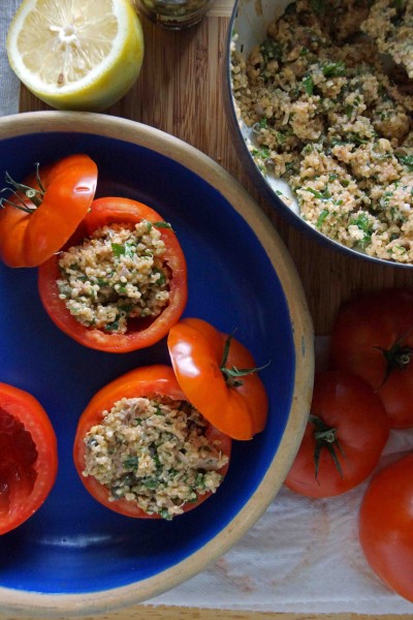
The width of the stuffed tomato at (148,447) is 7.9 cm.
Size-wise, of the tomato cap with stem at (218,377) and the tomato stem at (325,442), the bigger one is the tomato cap with stem.
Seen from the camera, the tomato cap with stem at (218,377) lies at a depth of 51.7 cm.
